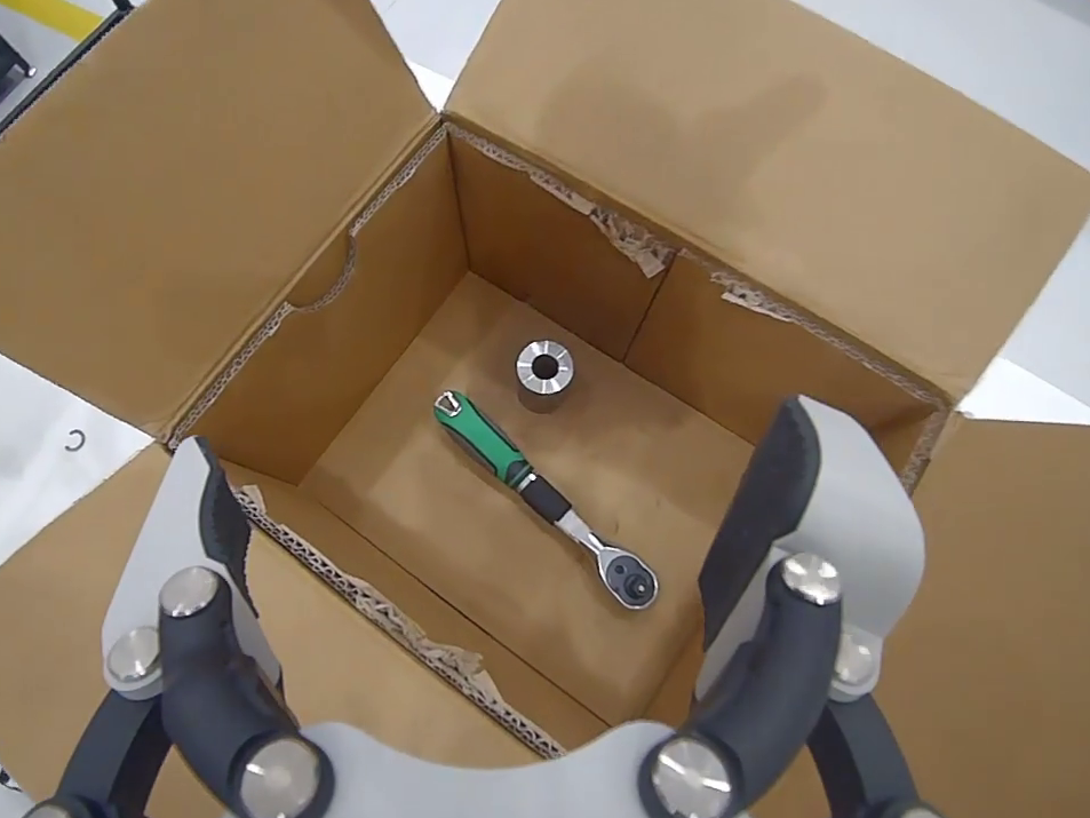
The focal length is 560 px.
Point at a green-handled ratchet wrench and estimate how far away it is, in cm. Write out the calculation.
Position in the image: (538, 497)
Endpoints: (440, 395), (651, 601)
Apparent size = sqrt((651 - 440)^2 + (601 - 395)^2) = 295 px
Physical size ≈ 20.0 cm
Depth = focal length * physical size / apparent size = 560 * 20.0 / 295 = 38.0 cm
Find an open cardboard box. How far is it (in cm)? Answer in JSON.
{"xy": [780, 153], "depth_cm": 26.4}
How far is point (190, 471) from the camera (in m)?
0.105
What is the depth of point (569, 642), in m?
0.375
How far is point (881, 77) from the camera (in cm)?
25.1
